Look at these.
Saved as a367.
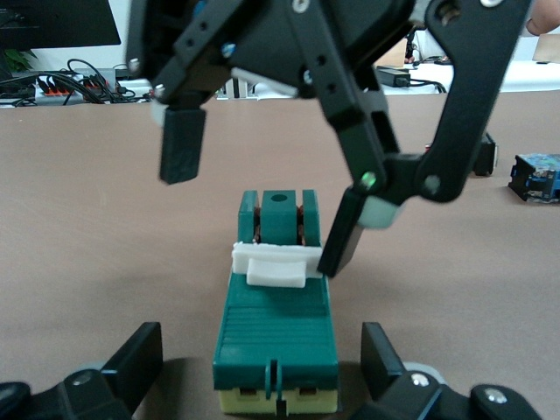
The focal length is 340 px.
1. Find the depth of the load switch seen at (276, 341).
12.0 cm
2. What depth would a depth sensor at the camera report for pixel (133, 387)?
12.3 cm
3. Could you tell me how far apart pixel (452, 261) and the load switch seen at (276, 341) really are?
14.2 cm
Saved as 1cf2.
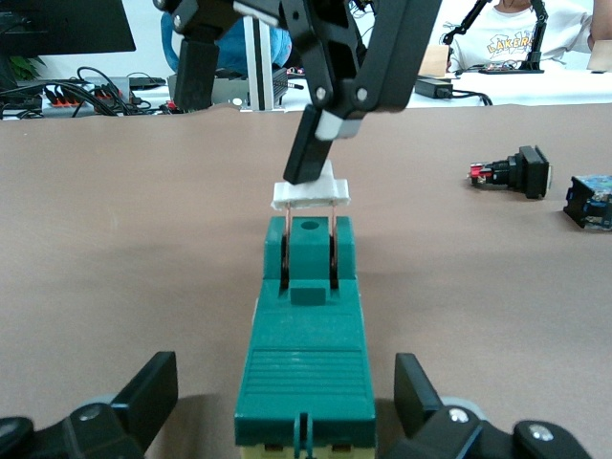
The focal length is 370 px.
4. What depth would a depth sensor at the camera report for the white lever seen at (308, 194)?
19.4 cm
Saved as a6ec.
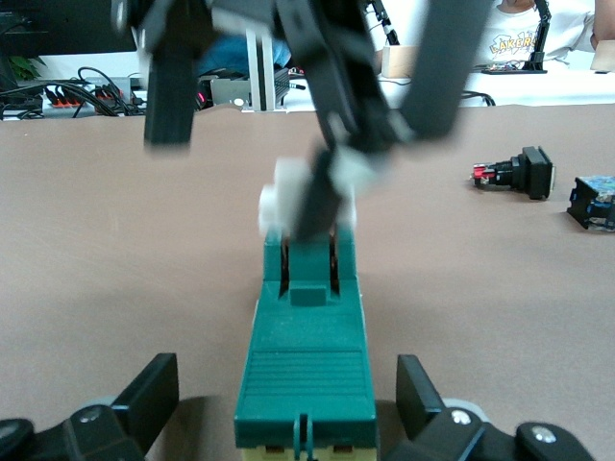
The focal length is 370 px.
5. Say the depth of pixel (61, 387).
15.7 cm
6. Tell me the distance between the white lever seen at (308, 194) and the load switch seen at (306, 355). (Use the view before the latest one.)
9.1 cm
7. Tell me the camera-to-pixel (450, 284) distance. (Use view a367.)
19.1 cm
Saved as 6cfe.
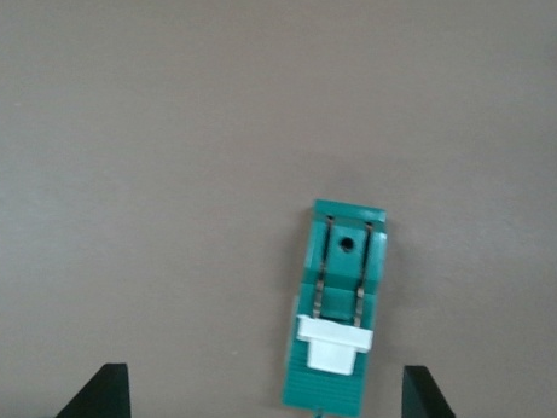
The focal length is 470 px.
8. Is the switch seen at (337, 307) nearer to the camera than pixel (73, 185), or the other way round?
the switch seen at (337, 307)
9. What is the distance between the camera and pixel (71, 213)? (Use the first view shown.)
27.6 cm
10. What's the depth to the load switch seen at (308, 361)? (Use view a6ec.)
12.6 cm
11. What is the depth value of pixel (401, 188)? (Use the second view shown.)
34.4 cm
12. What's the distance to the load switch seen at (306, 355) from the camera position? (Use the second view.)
12.8 cm
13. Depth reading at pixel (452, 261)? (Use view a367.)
21.0 cm
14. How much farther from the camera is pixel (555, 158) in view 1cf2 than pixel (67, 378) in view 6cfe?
12.3 cm
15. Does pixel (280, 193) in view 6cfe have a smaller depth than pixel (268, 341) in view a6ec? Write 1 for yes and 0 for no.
0
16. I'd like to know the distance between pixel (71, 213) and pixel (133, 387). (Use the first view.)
20.4 cm
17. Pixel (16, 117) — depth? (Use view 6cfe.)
33.0 cm
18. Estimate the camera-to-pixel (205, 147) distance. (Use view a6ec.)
48.0 cm
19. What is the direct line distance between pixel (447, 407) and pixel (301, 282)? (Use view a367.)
6.0 cm
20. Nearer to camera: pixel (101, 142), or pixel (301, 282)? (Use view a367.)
pixel (301, 282)
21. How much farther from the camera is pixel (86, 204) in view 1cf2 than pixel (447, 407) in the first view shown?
22.8 cm
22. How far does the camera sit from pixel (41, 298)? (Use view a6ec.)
21.1 cm
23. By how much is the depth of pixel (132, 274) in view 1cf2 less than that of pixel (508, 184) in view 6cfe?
7.5 cm
